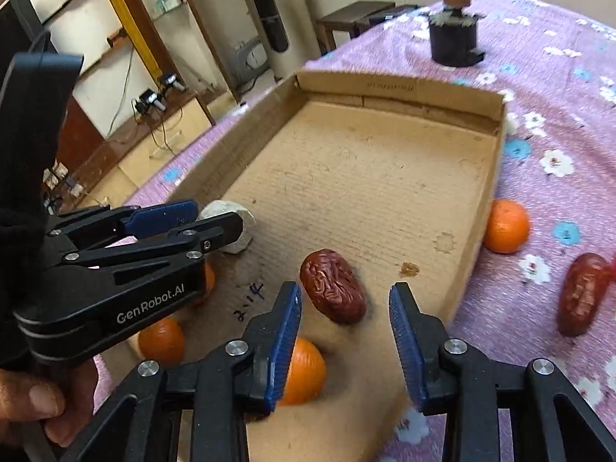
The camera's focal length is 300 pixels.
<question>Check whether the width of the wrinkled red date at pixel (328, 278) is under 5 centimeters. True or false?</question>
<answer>true</answer>
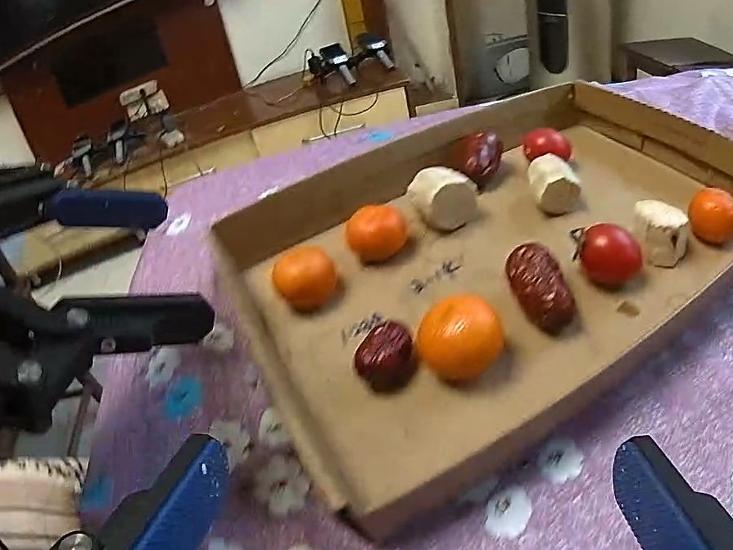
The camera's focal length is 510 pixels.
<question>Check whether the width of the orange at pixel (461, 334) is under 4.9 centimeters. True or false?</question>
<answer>true</answer>
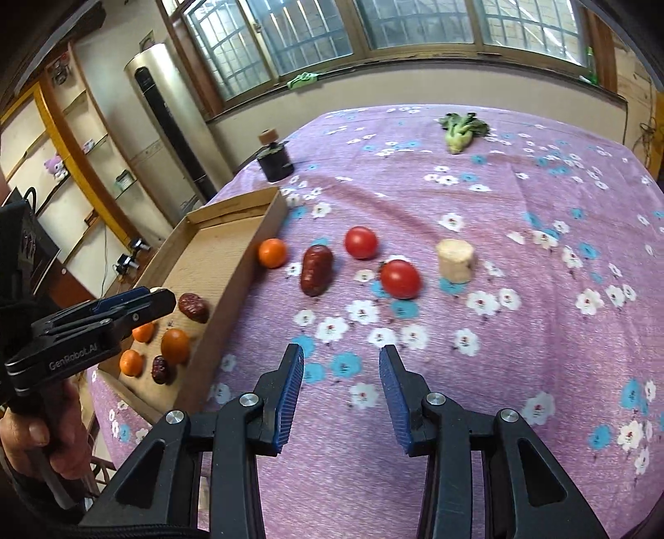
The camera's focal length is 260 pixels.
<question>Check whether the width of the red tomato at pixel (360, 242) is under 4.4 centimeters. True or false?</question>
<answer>true</answer>
